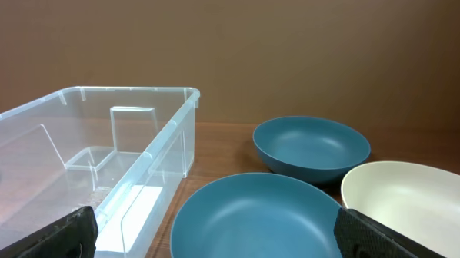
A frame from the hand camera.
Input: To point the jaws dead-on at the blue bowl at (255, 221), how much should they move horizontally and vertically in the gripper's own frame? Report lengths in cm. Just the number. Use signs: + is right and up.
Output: 4.4, -18.1
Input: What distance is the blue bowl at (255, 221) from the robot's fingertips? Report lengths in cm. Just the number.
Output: 25.9
